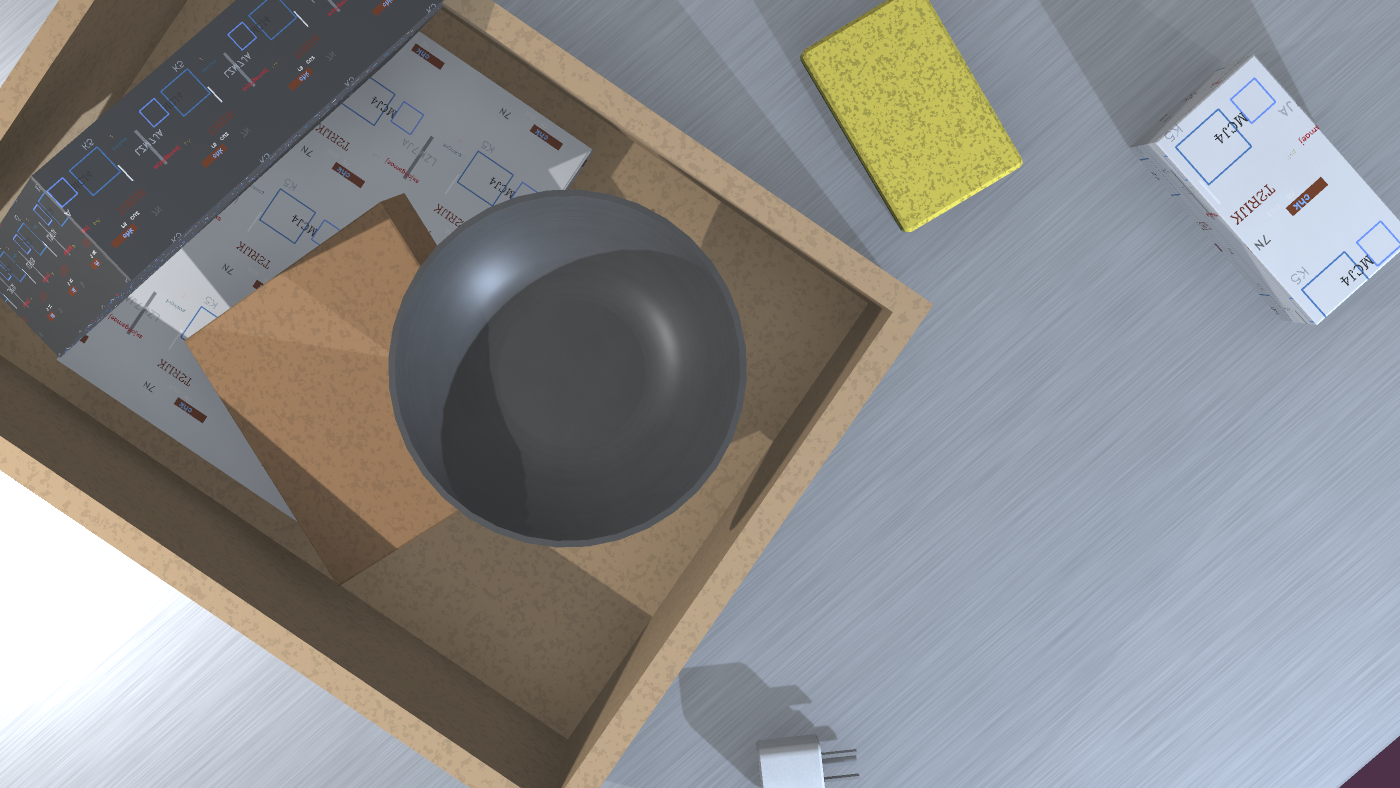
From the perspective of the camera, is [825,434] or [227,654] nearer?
[825,434]

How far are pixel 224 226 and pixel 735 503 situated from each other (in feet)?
0.958

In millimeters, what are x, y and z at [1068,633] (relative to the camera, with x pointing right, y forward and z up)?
(191, 1380, -124)

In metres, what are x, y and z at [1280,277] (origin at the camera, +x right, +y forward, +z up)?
(0.281, 1.291, 0.056)

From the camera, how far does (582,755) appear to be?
1.234 metres

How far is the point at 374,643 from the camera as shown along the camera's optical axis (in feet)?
4.257

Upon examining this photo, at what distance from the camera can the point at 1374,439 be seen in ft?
4.509

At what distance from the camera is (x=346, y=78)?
1144mm

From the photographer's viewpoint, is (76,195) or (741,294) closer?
(76,195)

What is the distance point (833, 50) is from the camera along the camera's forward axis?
1335 mm

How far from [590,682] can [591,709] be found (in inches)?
0.86

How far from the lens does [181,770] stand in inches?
54.43

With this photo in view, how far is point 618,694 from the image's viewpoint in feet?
4.146

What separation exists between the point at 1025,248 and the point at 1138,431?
0.111 metres

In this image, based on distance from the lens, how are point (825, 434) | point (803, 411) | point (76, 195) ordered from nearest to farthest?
point (76, 195)
point (825, 434)
point (803, 411)

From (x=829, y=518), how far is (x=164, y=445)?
0.344 meters

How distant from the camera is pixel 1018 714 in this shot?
1382 mm

